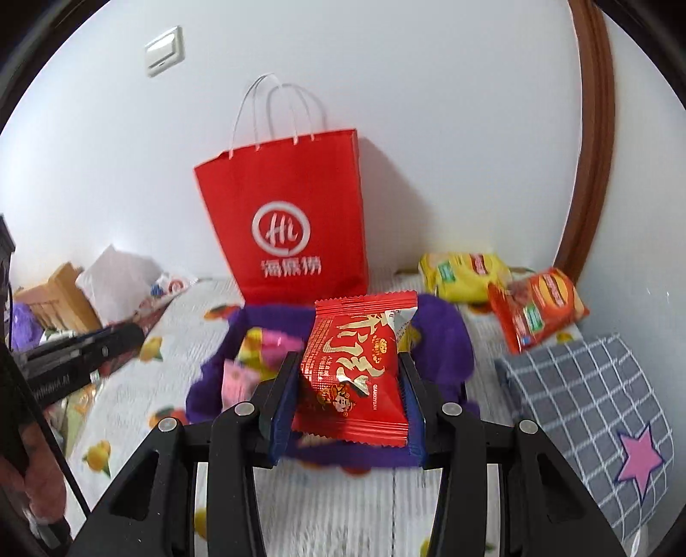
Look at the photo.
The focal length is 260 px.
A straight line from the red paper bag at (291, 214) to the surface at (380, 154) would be 7 inches long.
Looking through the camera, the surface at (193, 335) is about 16 inches away.
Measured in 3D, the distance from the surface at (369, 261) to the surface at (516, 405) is 15 inches.
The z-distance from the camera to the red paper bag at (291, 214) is 13 inches.
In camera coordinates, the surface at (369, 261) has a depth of 20 inches.
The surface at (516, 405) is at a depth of 10 inches.
